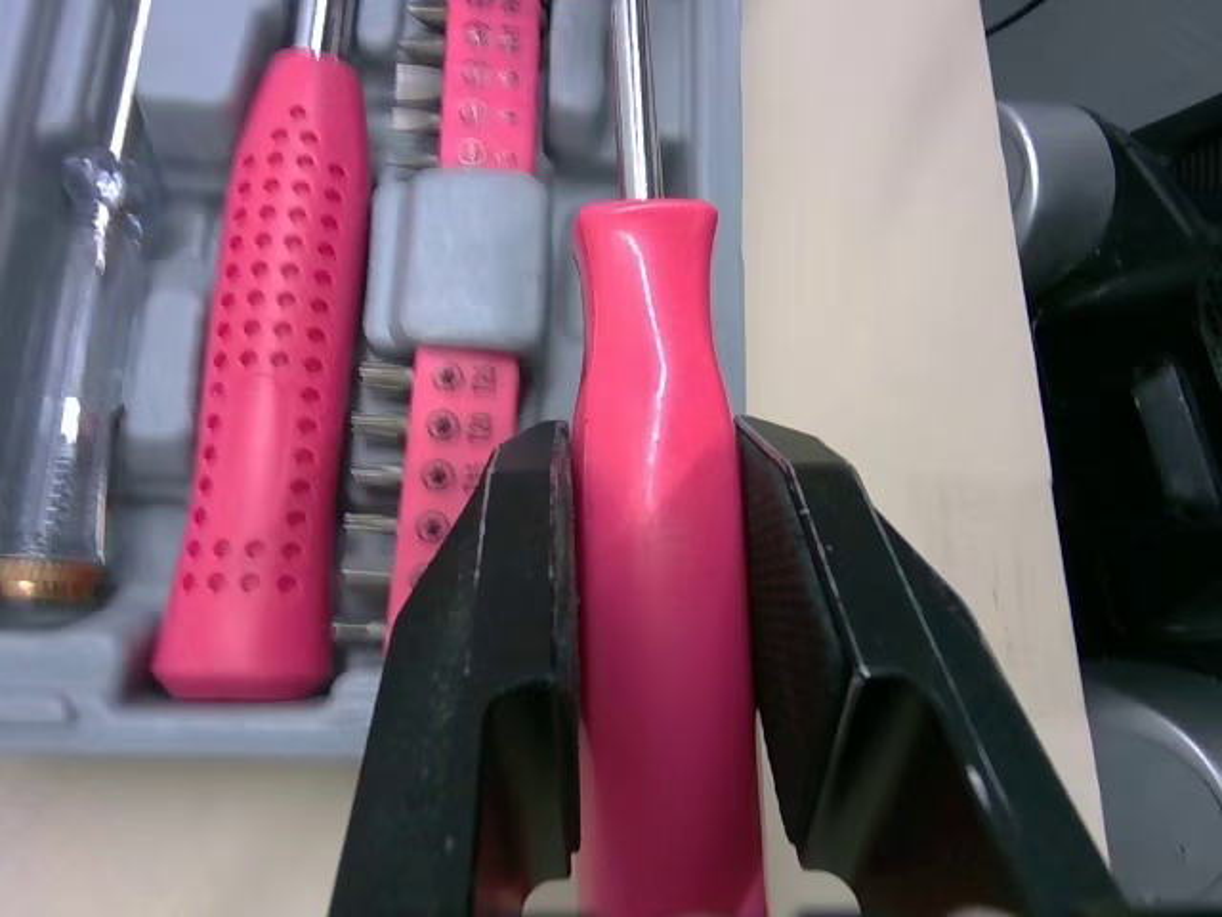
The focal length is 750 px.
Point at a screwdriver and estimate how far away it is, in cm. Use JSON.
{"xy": [652, 325], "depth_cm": 9.1}
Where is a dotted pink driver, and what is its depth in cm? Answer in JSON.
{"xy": [258, 383], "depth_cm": 10.8}
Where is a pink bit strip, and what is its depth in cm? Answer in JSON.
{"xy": [461, 404], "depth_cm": 11.1}
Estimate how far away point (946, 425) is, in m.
0.143
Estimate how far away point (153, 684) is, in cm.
10.5
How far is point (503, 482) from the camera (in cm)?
7.6
